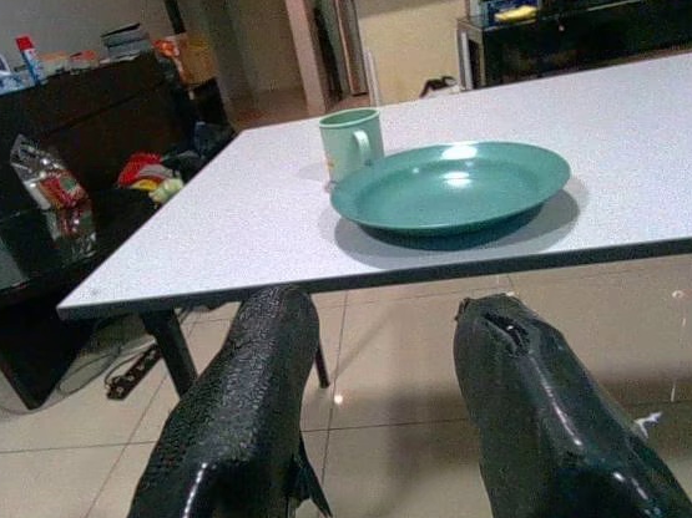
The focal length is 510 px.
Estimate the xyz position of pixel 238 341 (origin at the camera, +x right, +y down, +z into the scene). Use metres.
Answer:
(-0.016, 0.013, 0.076)

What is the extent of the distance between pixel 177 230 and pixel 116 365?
3.338 feet

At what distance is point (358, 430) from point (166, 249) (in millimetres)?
691

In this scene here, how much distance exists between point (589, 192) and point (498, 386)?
17.54 inches

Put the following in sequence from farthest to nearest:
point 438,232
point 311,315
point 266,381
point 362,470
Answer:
point 362,470 > point 438,232 > point 311,315 > point 266,381

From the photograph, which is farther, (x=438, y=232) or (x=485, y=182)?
(x=485, y=182)

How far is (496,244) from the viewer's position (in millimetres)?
406

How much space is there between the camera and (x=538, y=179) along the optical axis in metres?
0.481

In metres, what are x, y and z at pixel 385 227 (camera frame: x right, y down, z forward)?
(0.033, -0.025, 0.414)

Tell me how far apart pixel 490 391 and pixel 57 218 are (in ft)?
5.749

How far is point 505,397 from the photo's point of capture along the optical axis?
0.076m

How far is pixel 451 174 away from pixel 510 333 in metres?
0.488

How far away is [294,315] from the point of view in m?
0.086

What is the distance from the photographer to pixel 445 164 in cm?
55.9

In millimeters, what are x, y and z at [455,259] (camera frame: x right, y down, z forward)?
(86, 1, 400)

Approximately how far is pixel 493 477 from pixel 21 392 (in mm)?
1526

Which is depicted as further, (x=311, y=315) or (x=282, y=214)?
(x=282, y=214)

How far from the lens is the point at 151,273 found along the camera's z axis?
50.2 cm

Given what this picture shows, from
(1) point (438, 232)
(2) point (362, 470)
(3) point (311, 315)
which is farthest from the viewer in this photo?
(2) point (362, 470)

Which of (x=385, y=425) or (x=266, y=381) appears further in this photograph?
(x=385, y=425)

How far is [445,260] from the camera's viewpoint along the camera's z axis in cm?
40.1

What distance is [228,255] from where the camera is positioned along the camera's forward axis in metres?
0.500

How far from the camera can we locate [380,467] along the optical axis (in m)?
0.986
